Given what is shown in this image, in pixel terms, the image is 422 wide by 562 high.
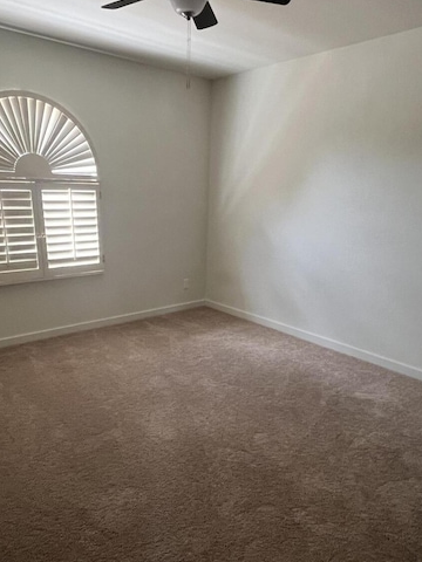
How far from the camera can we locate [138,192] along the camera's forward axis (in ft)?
14.4

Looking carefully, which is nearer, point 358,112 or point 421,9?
point 421,9

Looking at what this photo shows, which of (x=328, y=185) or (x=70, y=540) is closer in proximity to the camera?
(x=70, y=540)

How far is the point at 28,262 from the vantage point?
145 inches

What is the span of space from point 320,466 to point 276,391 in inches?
34.5

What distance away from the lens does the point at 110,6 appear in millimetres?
2399

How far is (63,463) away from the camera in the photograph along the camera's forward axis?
213 centimetres

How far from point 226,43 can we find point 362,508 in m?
3.57

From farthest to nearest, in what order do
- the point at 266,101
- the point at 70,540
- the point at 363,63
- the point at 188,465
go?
the point at 266,101 → the point at 363,63 → the point at 188,465 → the point at 70,540

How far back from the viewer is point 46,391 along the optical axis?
289 cm

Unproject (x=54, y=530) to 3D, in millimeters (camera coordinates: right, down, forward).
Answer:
(-697, 1119, 1677)

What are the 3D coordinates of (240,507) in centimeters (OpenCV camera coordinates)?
(14, 111, 186)

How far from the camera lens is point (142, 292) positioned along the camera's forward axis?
461 cm

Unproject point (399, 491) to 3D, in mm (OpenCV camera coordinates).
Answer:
(986, 1114, 2038)

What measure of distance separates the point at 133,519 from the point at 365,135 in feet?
11.0

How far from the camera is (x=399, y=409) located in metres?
2.87

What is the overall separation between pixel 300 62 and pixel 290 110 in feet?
1.31

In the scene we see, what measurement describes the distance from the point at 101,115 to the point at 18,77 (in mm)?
756

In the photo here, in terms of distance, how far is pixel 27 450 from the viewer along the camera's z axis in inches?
87.6

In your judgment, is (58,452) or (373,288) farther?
(373,288)

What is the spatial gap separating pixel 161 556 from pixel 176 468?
1.82ft

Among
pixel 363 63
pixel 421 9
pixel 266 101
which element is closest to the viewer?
pixel 421 9

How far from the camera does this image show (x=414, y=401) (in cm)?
299
